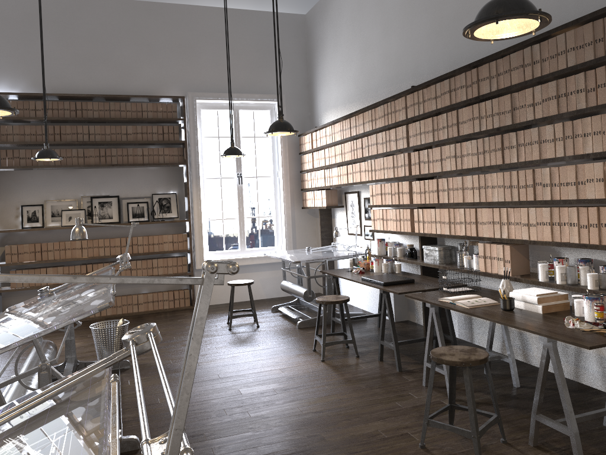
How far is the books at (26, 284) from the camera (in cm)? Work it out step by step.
Edge pixels: (25, 269), (26, 287)
True span ≈ 24.1 cm
Span in pixels = √((26 - 25)² + (287 - 269)²) = 18 px
Focal length ≈ 520 px
Depth = focal length · true span / span in pixels = 520 · 24.1 / 18 = 696.2 cm
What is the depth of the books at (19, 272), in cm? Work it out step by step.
Edge pixels: (19, 269), (19, 288)
True span ≈ 24.1 cm
Span in pixels = 288 - 269 = 19 px
Depth = focal length · true span / span in pixels = 520 · 24.1 / 19 = 659.6 cm
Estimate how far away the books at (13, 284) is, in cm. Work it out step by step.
Edge pixels: (13, 269), (14, 288)
True span ≈ 24.8 cm
Span in pixels = √((14 - 13)² + (288 - 269)²) = 19 px
Depth = focal length · true span / span in pixels = 520 · 24.8 / 19 = 678.7 cm
